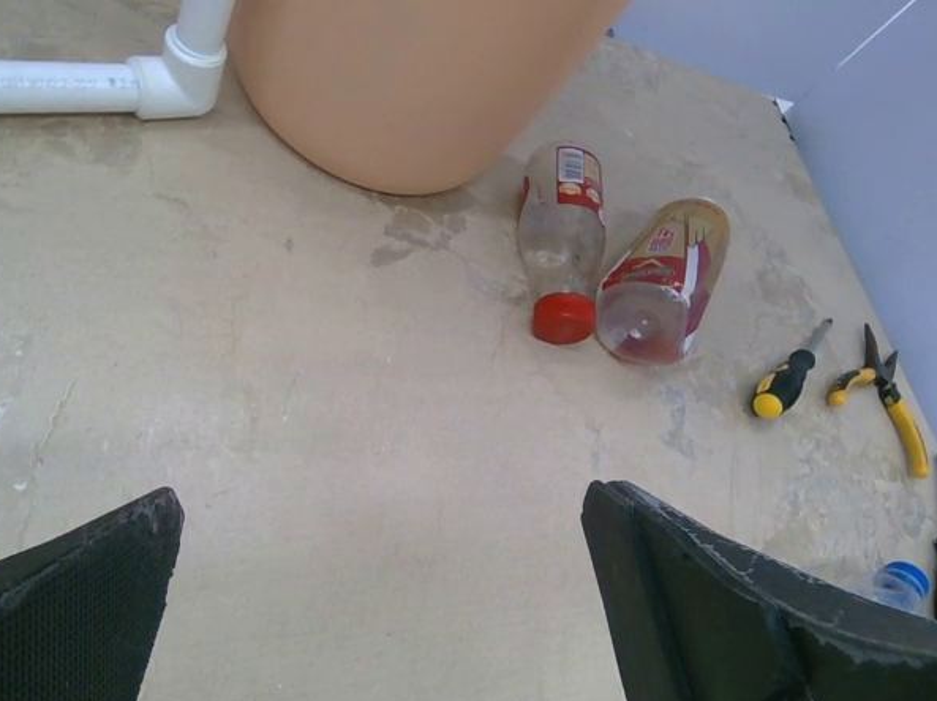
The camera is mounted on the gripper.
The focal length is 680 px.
(1) If a lidar swept both from the same distance, which of the red cap at (561,311) or the bottle at (654,291) would it hit with more beams?
Solution: the bottle
(2) Which of the yellow-and-black screwdriver at (781,386) or the red cap at (561,311) would come nearer the other if slid leftward in the camera's view?
Solution: the yellow-and-black screwdriver
(3) If the red cap at (561,311) were tagged 'large' and the bottle at (654,291) tagged 'small', would the tags be wrong?
Solution: yes
(4) Which half of the frame is the worse place to drop a tool that must not touch the bottle at (654,291), left or right?
Solution: right
(5) If you cut the picture in two and binned the half without the yellow-and-black screwdriver at (781,386), which half, right or left, did you bin?
Solution: left
